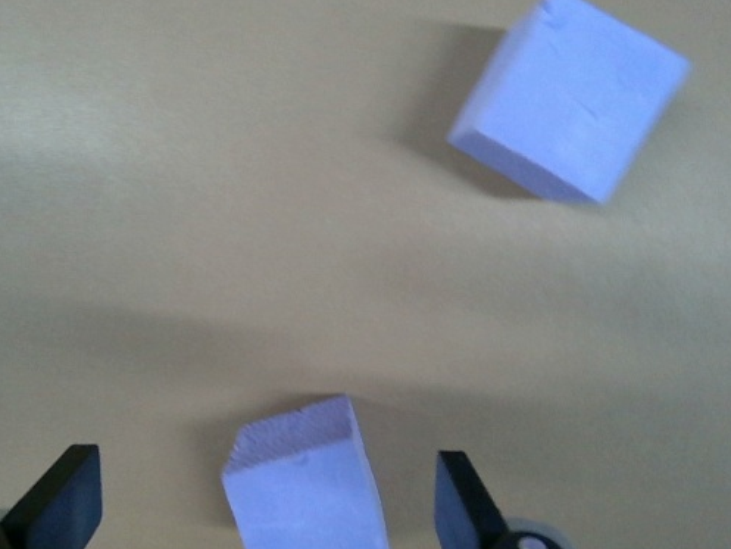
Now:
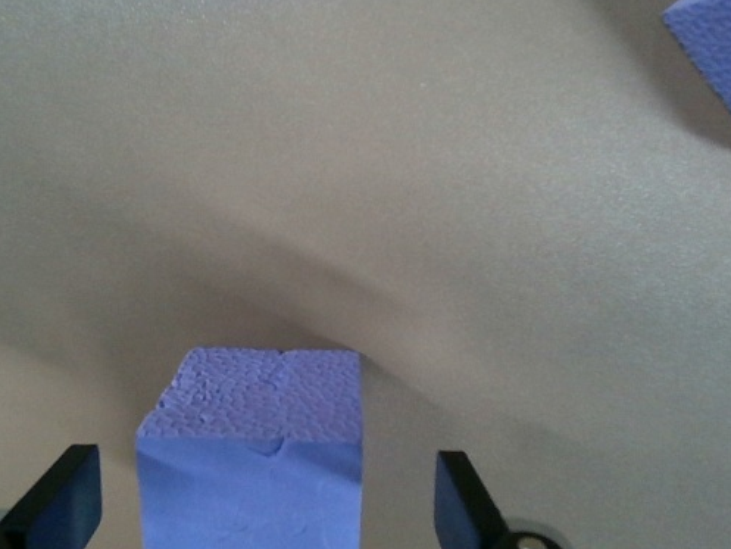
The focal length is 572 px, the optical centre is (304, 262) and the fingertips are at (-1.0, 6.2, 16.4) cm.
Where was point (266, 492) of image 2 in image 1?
[308, 489]
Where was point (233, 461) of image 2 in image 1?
[282, 475]
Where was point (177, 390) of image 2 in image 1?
[238, 449]
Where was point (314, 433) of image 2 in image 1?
[325, 443]
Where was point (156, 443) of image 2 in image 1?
[234, 477]
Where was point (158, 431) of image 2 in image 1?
[233, 471]
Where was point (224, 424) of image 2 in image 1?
[271, 455]
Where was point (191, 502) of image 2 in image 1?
[265, 510]
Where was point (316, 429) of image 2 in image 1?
[327, 441]
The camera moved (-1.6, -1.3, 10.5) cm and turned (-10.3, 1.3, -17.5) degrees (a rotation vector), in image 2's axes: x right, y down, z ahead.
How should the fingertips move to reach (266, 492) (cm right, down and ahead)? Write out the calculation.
Same point in image 1: (308, 489)
Lens distortion: small
Corrected for the turn = (308, 489) rotated by (10.3, -1.3, 17.5) degrees = (245, 368)
Shift in y = 368 - 492 = -124 px
Pixels from centre = 368 - 262 = 106 px
Depth = (focal length * move down - pixels from centre * move ahead) / shift = (572 * (-1.3) - 106 * 10.5) / (-124) = (-743.6 - 1113) / (-124) = -1856.6 / (-124) = 15.0 cm
Right of the camera = (x - centre x) * depth / focal length = (266 - 304) * 15.0 / 572 = -1.0 cm
Down from the camera = (y - centre y) * depth / focal length = (492 - 262) * 15.0 / 572 = 6.0 cm
From the fingertips = (right, down, depth) - fingertips = (-1.0, 6.0, 15.0) - (-1.0, 6.2, 16.4) = (0.0, -0.2, -1.4) cm
Would the fingertips close on that exact spot? yes
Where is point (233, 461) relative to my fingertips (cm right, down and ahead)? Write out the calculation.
Same point in image 1: (282, 475)
Lens distortion: small
Corrected for the turn = (282, 475) rotated by (10.3, -1.3, 17.5) degrees = (225, 349)
Shift in y = 349 - 461 = -112 px
Pixels from centre = 349 - 262 = 87 px
Depth = (focal length * move down - pixels from centre * move ahead) / shift = (572 * (-1.3) - 87 * 10.5) / (-112) = (-743.6 - 913.5) / (-112) = -1657.1 / (-112) = 14.8 cm
Right of the camera = (x - centre x) * depth / focal length = (233 - 304) * 14.8 / 572 = -1.8 cm
Down from the camera = (y - centre y) * depth / focal length = (461 - 262) * 14.8 / 572 = 5.1 cm
From the fingertips = (right, down, depth) - fingertips = (-1.8, 5.1, 14.8) - (-1.0, 6.2, 16.4) = (-0.8, -1.1, -1.6) cm
Would the fingertips close on that exact spot? maybe
